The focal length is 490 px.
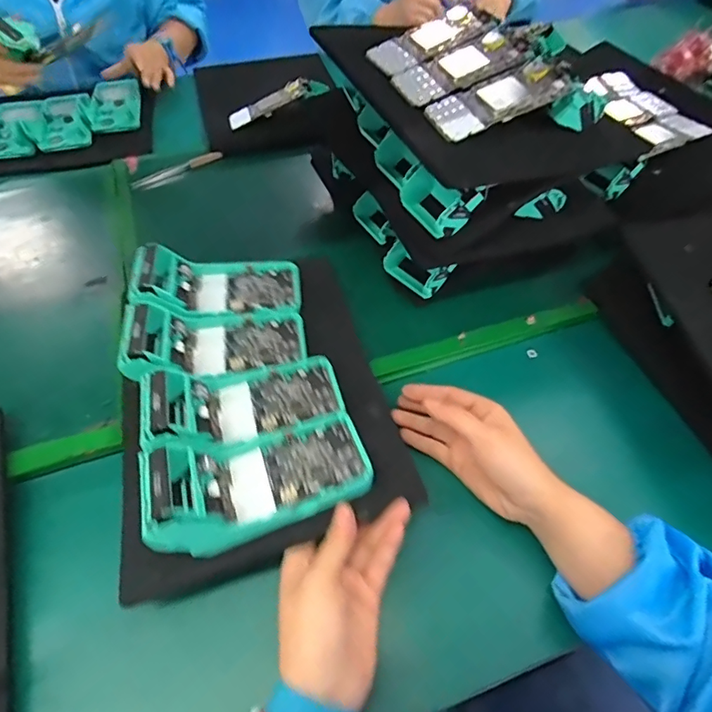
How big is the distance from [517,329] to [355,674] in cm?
39.1

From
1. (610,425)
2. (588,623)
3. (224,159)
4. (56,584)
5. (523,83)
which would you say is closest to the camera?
(588,623)

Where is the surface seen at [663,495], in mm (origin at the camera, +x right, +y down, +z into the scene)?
(339, 153, 535)

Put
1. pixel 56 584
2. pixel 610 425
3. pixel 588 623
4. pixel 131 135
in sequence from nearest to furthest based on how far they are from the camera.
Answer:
1. pixel 588 623
2. pixel 56 584
3. pixel 610 425
4. pixel 131 135

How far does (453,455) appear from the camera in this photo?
1.481 ft

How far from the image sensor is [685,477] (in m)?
0.51

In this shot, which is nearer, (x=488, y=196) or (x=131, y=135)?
(x=488, y=196)

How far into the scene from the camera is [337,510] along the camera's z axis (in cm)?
37.8

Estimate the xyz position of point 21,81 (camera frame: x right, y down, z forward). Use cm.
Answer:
(-48.3, -39.6, 69.9)

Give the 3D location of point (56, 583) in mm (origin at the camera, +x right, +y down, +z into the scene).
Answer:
(-262, 199, 424)

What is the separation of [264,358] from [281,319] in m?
0.05

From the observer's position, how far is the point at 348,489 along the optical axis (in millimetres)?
384

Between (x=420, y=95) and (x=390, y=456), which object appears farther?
(x=420, y=95)

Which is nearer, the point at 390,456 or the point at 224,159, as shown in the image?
the point at 390,456

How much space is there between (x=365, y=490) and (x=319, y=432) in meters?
0.07

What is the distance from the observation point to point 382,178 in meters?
0.54

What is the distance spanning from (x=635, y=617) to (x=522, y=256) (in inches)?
14.68

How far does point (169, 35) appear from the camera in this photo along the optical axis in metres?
0.95

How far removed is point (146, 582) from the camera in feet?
1.21

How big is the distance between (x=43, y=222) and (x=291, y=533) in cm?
56.1

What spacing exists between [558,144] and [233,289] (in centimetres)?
37.8

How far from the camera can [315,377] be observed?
0.47 metres

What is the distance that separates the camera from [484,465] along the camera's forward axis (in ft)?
1.37
